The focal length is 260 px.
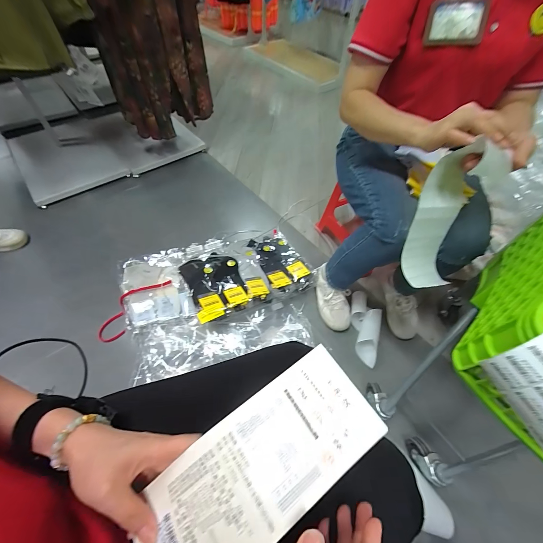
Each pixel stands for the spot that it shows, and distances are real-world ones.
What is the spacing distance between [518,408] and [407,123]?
18.94 inches

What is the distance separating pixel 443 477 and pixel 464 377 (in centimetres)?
35.9

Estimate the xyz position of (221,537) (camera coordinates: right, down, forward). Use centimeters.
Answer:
(-3.7, 19.8, 19.6)

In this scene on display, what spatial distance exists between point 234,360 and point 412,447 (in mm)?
566

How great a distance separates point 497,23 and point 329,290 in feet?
2.23

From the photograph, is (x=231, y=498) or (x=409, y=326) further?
(x=409, y=326)

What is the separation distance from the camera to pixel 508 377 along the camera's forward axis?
272 millimetres

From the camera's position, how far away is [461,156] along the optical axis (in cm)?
44.4

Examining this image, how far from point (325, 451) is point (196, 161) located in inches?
53.80

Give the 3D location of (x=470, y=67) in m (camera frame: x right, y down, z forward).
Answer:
(0.420, -0.430, 0.554)

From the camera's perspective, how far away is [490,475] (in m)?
0.64

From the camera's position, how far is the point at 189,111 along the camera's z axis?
122.6 centimetres

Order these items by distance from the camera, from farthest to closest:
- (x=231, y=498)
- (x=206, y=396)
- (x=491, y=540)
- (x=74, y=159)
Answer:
(x=74, y=159) > (x=491, y=540) > (x=206, y=396) > (x=231, y=498)

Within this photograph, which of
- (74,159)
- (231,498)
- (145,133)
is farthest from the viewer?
(74,159)

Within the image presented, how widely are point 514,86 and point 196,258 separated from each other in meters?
0.93

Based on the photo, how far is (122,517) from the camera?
0.20 m

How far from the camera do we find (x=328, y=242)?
107.1 cm

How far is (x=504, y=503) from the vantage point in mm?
620

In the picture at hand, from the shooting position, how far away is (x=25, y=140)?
1513mm

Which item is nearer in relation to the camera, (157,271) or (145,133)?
(157,271)

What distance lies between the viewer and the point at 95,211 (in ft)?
5.02

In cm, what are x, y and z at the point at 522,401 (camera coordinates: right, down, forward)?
(25.5, 13.2, 26.7)
